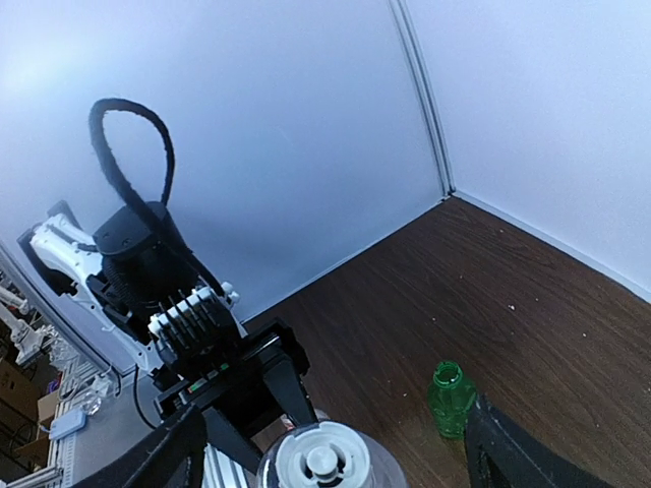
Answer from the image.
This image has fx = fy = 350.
how far do the fingers have to go forward to get to the green bottle
Use centimeters.
18.0 cm
how far sideways is the green bottle from the tool tip
Use centimeters.
right: 13.1 cm
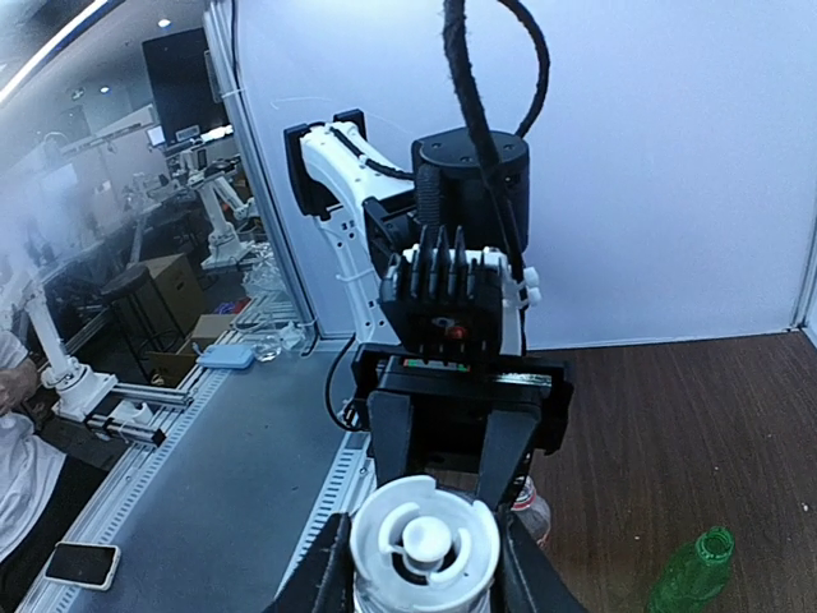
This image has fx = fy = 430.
how far do the fingers have to go forward to get to the green bottle
Use centimeters.
8.3 cm
how far sideways is the green bottle from the tool tip
Use centimeters.
right: 22.9 cm
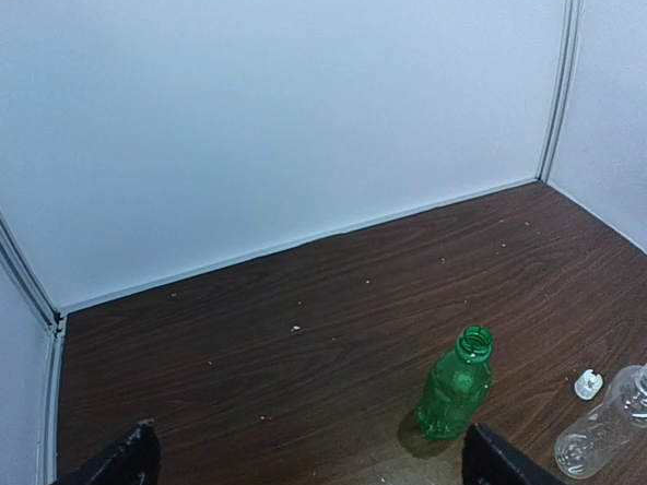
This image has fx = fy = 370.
how far do the fingers have to go forward to get to the green bottle
Use centimeters.
15.7 cm
how far sideways is the green bottle from the tool tip
Use centimeters.
right: 12.8 cm
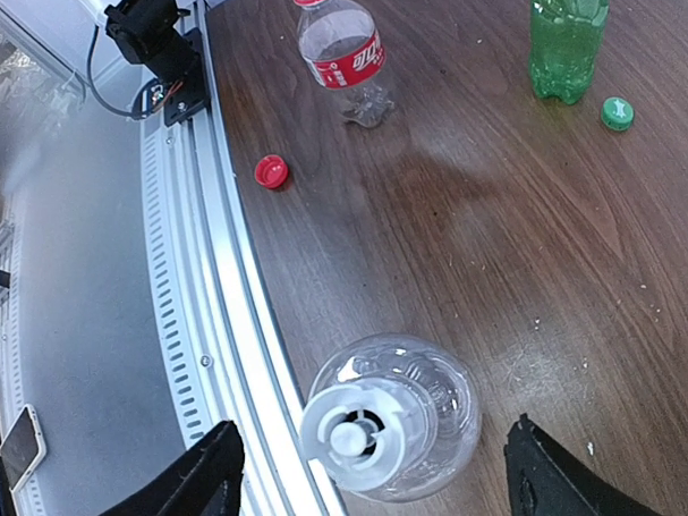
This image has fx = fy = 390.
how far do the fingers have to go forward to get to the red cap at x=270, y=172
Use centimeters.
28.9 cm
how far sideways is the red cap at x=270, y=172 from the tool tip
Use centimeters.
left: 9.6 cm
